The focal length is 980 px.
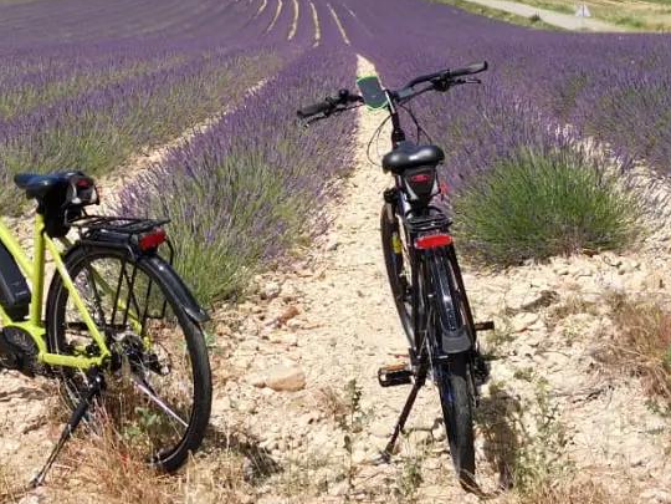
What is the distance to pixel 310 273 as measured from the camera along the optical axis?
4.74 meters

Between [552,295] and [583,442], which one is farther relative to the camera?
[552,295]

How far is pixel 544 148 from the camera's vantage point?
17.2ft

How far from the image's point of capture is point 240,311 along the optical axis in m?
4.05

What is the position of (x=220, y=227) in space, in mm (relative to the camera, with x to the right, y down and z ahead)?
(-515, -112, 4329)

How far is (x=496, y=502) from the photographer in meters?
2.53

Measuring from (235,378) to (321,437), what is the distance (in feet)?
1.65

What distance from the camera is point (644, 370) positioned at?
10.5ft

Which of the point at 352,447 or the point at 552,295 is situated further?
the point at 552,295

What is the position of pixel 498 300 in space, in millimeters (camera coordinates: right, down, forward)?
(665, 197, 4137)

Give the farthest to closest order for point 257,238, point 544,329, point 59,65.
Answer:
1. point 59,65
2. point 257,238
3. point 544,329

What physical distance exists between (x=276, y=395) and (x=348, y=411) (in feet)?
0.99

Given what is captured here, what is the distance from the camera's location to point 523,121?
6302mm

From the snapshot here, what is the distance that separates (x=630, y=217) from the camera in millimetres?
4697

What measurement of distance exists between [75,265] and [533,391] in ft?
5.00

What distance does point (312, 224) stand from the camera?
5.35 m

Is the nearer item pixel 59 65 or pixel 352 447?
pixel 352 447

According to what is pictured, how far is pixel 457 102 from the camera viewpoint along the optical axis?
8.17 metres

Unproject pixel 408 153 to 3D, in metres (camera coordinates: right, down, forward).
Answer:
(0.19, -0.27, 2.67)

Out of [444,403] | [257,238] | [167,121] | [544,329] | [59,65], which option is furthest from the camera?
[59,65]

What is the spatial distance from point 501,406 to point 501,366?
0.35 metres

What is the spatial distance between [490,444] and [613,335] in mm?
801

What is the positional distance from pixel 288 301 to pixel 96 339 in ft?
5.64
